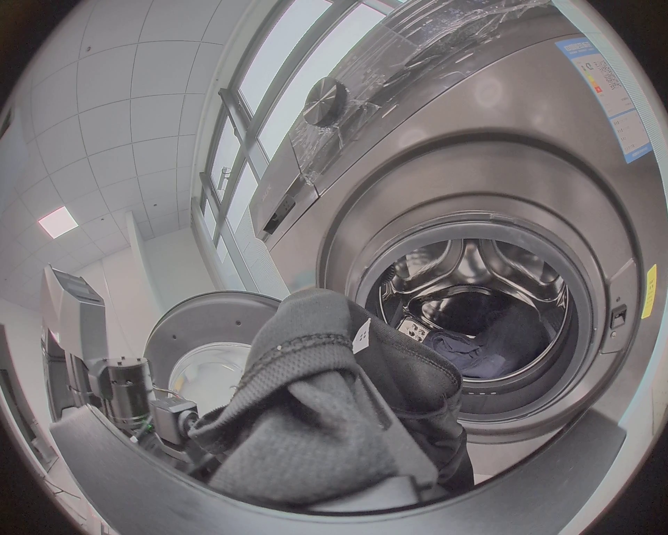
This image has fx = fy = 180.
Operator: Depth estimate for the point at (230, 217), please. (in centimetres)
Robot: ~237.5 cm.
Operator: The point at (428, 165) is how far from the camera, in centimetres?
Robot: ~13.8 cm.
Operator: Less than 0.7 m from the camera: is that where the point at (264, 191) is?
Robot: Yes.
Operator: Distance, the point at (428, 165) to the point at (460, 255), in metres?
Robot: ~0.328 m.
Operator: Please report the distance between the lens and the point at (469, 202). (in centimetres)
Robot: ~13.1 cm.
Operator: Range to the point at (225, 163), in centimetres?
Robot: ~189.5 cm.
